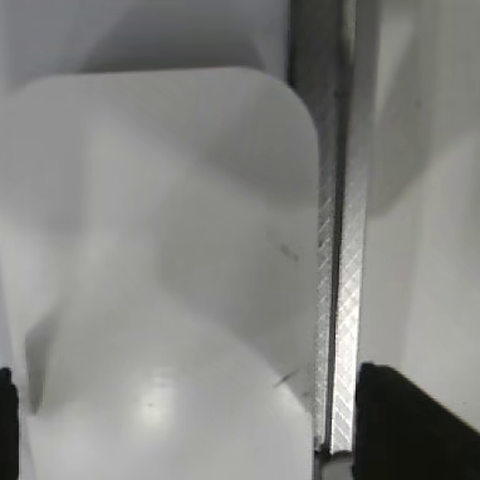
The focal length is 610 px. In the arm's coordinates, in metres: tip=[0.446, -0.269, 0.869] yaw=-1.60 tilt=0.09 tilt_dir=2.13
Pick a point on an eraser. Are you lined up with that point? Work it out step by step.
Eraser: at (161, 339)
Going straight down, the gripper lands at: (183, 396)
Offset right in the image ≈ -0.004 m
Offset up in the image ≈ 0.013 m
Image right, in the arm's axes = (cos(yaw), sin(yaw)) = (cos(-1.60), sin(-1.60)) = (-0.029, -1.000)
Image up, in the arm's axes = (-sin(yaw), cos(yaw)) = (1.000, -0.029)
Move = offset right · image right + offset up · image up = -0.004 · (-0.029, -1.000) + 0.013 · (1.000, -0.029) = (0.013, 0.004) m
Target = tip + move = (0.446, -0.269) + (0.013, 0.004) = (0.459, -0.265) m
Distance to move = √(0.013² + 0.004²) = 0.014 m
Lined up (within 0.02 m)? 0.014 < 0.02, so yes
